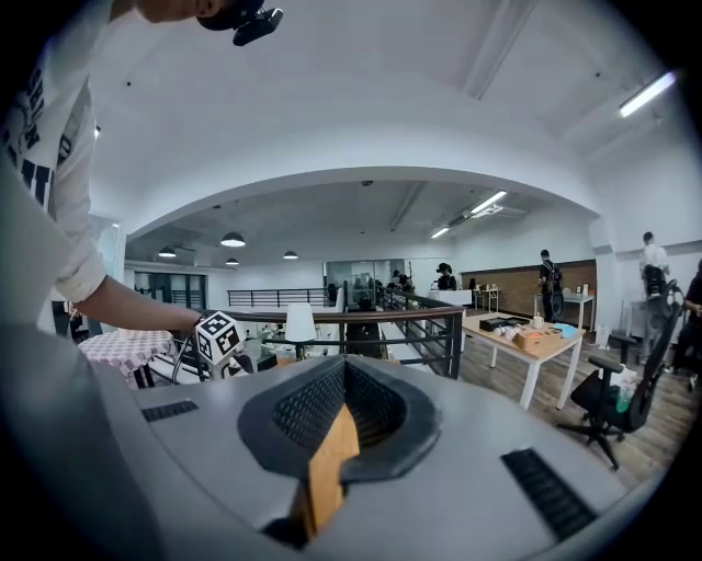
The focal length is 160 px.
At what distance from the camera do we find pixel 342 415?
502mm

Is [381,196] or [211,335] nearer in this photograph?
[211,335]

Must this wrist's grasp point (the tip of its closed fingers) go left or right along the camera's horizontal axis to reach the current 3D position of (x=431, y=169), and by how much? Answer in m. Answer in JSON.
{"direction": "right", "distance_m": 0.700}

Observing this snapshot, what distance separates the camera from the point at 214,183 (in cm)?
130.6

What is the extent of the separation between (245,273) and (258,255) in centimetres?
93.9

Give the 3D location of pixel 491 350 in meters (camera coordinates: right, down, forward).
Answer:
(2.401, 1.227, 2.133)

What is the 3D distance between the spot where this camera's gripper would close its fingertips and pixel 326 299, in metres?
6.63

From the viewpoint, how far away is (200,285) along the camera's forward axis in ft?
16.47

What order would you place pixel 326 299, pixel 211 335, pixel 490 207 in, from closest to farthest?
1. pixel 211 335
2. pixel 490 207
3. pixel 326 299

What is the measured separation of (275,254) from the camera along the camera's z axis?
593.7 centimetres

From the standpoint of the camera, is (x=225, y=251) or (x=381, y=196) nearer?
(x=381, y=196)

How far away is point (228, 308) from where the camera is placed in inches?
226.41

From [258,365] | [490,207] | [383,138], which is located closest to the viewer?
[258,365]

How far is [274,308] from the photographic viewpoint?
6.39 metres

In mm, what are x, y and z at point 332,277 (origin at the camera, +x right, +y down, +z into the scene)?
(-598, 26, 6234)

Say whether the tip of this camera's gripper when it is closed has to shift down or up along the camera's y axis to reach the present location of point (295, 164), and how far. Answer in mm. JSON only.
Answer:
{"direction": "up", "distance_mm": 1021}

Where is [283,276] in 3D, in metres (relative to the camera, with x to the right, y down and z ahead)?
(-2.497, -0.016, 6.111)

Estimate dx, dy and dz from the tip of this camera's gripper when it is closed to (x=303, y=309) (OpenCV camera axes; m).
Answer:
(-0.220, 0.110, 0.699)

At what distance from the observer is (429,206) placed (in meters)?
4.36

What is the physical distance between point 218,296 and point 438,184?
814.5cm

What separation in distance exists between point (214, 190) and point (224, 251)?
17.859 ft

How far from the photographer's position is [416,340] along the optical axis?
1.20 metres

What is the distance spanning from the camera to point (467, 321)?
5.065 ft

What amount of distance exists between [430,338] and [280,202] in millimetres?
4483

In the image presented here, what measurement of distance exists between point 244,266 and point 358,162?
253.56 inches

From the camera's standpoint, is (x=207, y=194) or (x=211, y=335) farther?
(x=207, y=194)

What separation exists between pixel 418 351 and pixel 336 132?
2.84 metres
